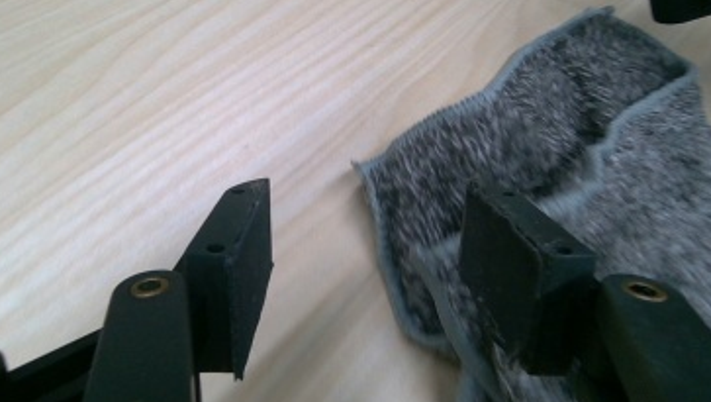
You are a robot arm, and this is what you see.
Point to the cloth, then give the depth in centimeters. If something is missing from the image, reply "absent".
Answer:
(x=604, y=144), 20 cm
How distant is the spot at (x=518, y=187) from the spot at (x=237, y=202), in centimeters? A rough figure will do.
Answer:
13 cm.
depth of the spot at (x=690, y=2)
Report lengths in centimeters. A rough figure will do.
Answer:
19 cm.
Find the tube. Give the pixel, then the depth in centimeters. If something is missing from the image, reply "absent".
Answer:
absent
